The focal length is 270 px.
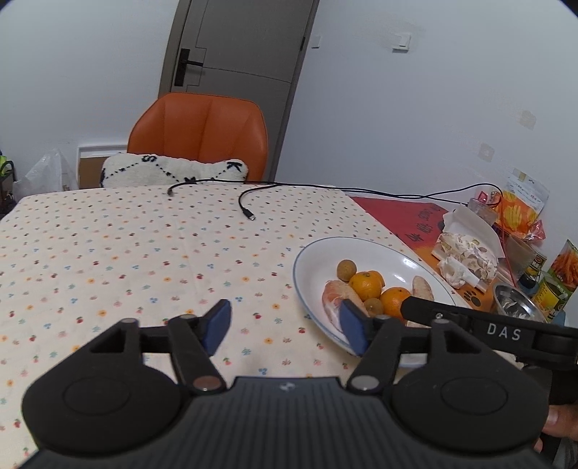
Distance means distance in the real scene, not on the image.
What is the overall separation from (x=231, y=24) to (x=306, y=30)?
523mm

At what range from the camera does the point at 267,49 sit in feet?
4.618

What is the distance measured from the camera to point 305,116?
1583 mm

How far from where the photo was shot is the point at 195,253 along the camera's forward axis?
12.69 inches

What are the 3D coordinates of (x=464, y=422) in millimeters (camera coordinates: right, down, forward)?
(38, 39, 38)

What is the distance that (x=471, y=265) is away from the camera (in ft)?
1.357

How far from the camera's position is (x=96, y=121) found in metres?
1.179

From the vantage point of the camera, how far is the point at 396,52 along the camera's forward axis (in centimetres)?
92.2

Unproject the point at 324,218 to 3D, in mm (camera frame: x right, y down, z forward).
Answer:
(70, -42, 496)

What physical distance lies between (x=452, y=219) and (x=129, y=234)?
540 millimetres

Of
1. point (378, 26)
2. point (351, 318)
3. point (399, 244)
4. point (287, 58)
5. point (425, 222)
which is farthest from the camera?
point (287, 58)

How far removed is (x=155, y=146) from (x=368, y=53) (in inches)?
42.77

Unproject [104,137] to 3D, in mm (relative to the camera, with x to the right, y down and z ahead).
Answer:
(-1101, -626, 1256)

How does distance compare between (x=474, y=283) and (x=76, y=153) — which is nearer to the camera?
(x=474, y=283)

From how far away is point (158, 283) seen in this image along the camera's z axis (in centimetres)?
26.1

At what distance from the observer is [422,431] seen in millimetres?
40

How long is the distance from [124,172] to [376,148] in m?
1.022

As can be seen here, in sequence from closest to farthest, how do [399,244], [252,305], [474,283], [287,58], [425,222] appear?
[252,305] → [474,283] → [399,244] → [425,222] → [287,58]

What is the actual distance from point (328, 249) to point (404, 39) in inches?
44.64

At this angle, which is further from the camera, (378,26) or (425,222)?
(378,26)

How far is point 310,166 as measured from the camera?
5.178ft

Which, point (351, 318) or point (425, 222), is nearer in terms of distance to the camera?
point (351, 318)

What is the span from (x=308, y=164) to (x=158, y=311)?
1488 millimetres
